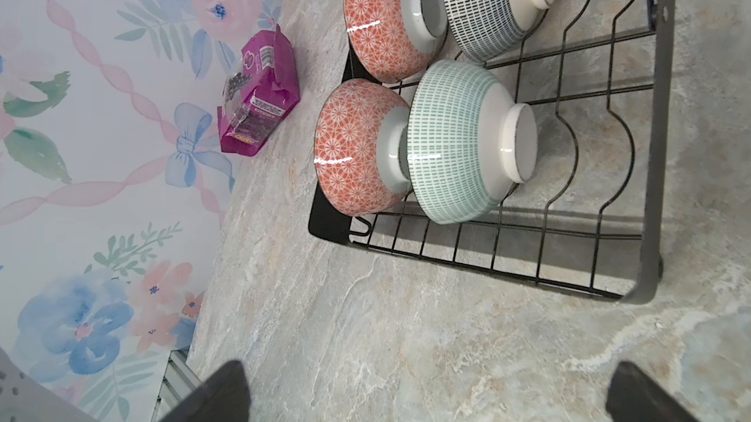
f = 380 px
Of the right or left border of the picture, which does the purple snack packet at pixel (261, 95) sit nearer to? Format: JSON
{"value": "left"}

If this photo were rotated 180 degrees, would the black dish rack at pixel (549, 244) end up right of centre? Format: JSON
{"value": "no"}

